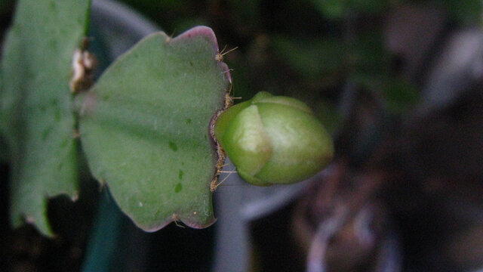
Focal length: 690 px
**Question:** Any idea how far the spot at pixel (193, 202) is from the flat cactus leaf segment at (157, 128), in millimeters?
**Answer:** 13 millimeters

**Question:** How much is the distance from the green flower bud at (273, 140) to the spot at pixel (67, 89), in millimeters?
**Answer:** 40 millimeters

**Question:** How far is the flat cactus leaf segment at (157, 128) from me, looking through this camera, in millimeters?
**Answer:** 93 millimeters

**Question:** Taking 60 millimeters as the threshold, is the green flower bud at (273, 140) beyond it from the camera? (yes/no)
**Answer:** yes

**Question:** Distance of the spot at pixel (67, 89) from the lens, in millimeters?
**Answer:** 106 millimeters

**Question:** Looking at this photo, what's the depth of the spot at pixel (104, 115), in millimeters?
**Answer:** 101 millimeters

**Question:** How far away does the spot at pixel (52, 159) sit from the point where this was shot, in millimeters?
**Answer:** 106 millimeters

**Question:** Could you estimate how far the spot at pixel (193, 202) is from the camera, in millimeters?
**Answer:** 86 millimeters

